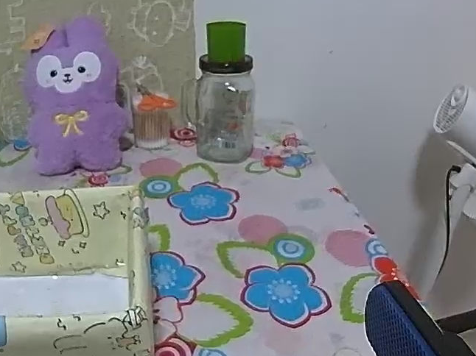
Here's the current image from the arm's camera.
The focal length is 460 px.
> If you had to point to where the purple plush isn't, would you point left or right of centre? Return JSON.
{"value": "right"}
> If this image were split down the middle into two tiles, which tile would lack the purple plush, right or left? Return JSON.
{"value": "right"}
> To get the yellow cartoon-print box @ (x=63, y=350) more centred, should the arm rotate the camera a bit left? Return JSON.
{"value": "yes"}
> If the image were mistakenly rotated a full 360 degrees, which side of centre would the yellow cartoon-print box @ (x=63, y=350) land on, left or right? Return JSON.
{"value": "left"}
